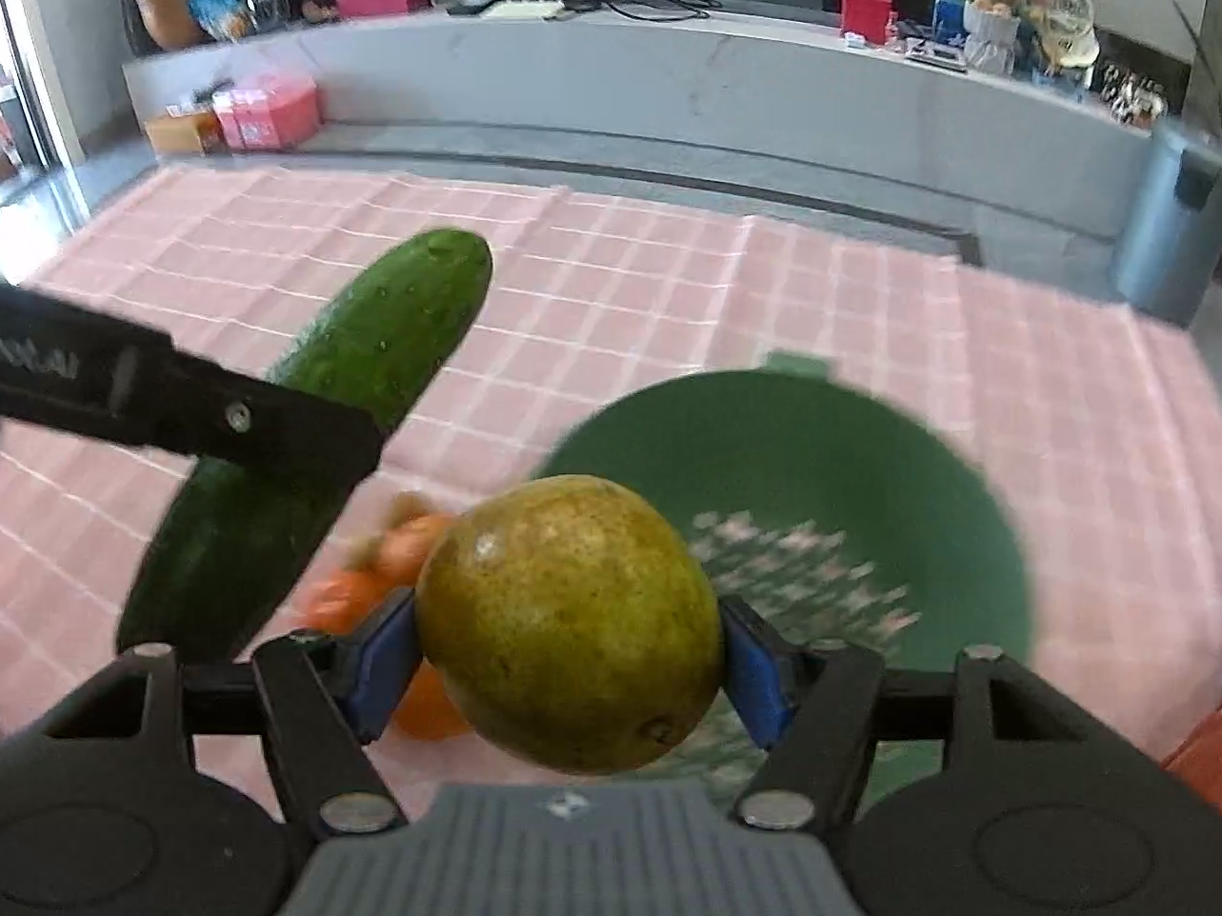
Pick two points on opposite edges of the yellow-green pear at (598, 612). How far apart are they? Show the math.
True span ≈ 4.9 cm
Edges: (453, 701), (690, 556)
Apparent span = sqrt((690 - 453)^2 + (701 - 556)^2) = 278 px
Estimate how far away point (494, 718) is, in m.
0.116
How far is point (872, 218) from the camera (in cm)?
141.2
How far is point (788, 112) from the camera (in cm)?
151.4
